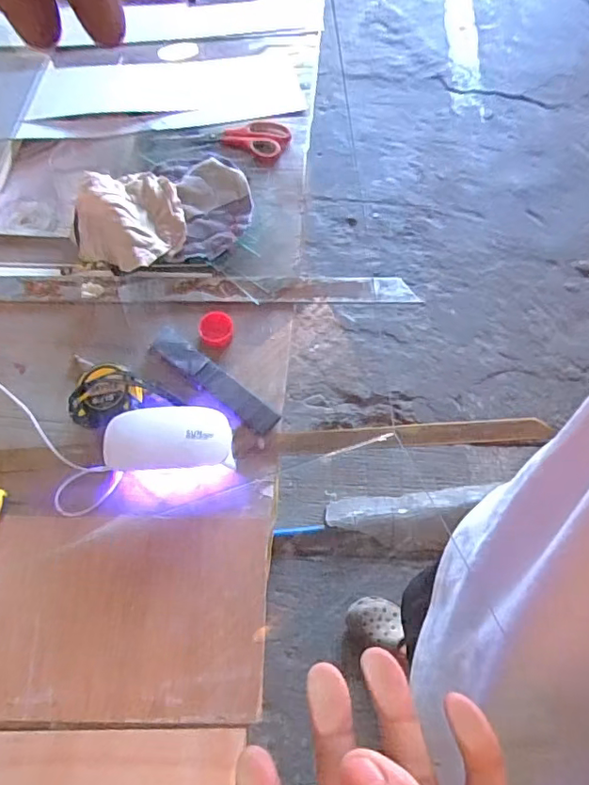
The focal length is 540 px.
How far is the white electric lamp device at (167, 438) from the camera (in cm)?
56.8
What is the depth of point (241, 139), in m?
0.798
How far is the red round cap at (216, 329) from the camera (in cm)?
65.2
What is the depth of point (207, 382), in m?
0.625
